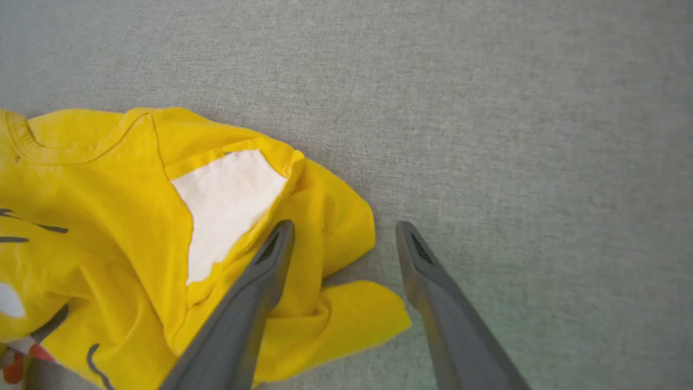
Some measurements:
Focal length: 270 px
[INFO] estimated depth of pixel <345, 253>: 4.6 inches
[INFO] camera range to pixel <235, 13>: 7.3 inches
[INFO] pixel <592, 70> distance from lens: 4.3 inches
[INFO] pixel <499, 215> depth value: 4.3 inches
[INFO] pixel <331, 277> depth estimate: 4.9 inches
